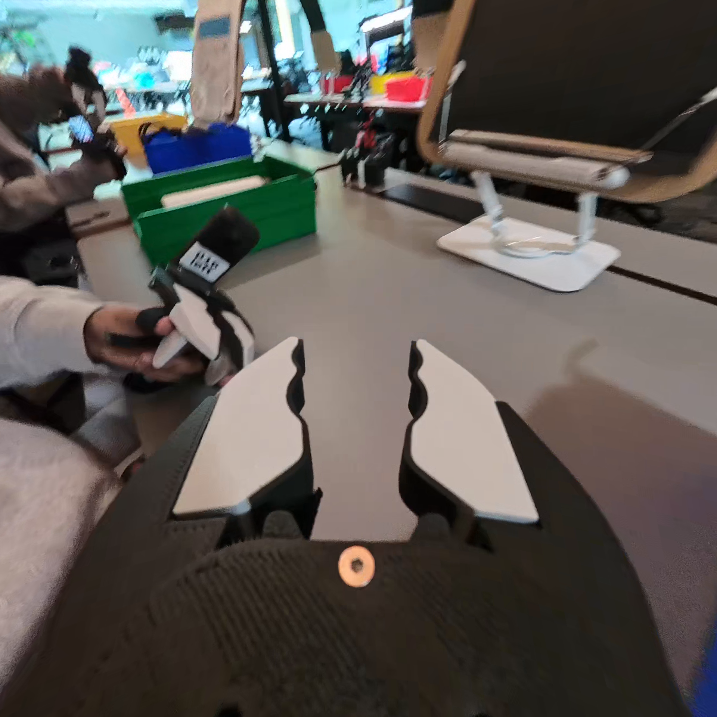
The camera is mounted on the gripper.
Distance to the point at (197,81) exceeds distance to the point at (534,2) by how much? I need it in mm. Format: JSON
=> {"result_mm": 806}
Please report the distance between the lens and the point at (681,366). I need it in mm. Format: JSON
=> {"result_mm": 294}
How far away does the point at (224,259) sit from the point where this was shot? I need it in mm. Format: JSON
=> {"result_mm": 317}
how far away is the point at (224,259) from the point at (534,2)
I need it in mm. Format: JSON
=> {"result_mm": 421}
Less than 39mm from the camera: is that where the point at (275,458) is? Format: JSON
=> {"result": false}
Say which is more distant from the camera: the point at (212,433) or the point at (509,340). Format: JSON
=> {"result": "point at (509,340)"}
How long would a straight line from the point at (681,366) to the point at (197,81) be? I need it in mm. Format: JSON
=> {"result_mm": 1613}
